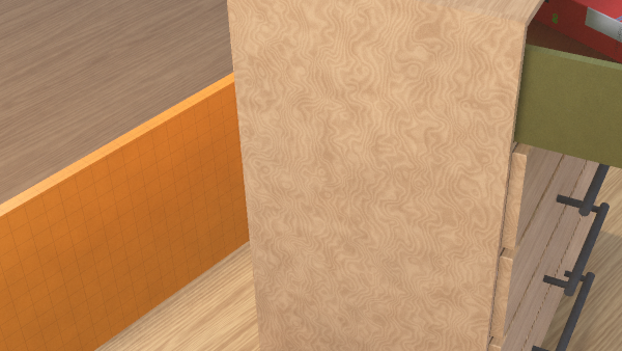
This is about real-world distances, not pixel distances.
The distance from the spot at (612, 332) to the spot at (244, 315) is 47.0 cm.
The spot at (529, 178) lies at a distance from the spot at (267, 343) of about 39.0 cm.
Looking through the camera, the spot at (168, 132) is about 139.3 cm away.
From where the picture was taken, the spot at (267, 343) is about 106.5 cm away.
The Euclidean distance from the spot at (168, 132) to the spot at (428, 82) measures 69.8 cm.
